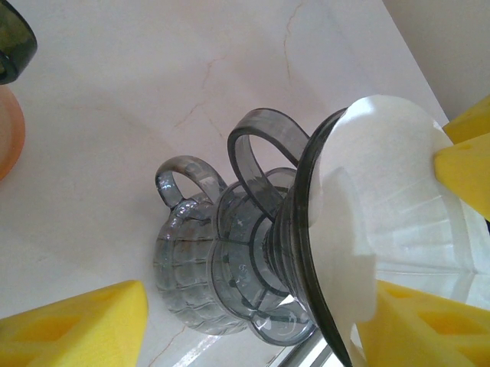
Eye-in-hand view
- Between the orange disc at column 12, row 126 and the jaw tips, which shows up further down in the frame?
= the jaw tips
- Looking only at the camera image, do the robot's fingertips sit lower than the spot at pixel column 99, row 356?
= no
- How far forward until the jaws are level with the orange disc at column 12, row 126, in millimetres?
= 125
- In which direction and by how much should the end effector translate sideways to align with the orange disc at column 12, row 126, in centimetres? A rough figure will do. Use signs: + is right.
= -16
